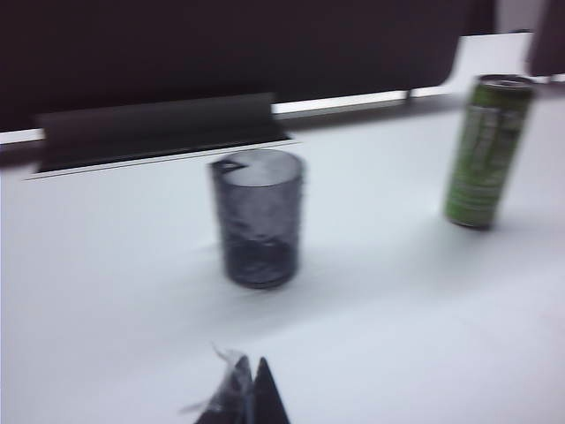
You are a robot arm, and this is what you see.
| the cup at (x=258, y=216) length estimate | 4.8 inches |
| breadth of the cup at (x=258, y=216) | 2.6 inches |
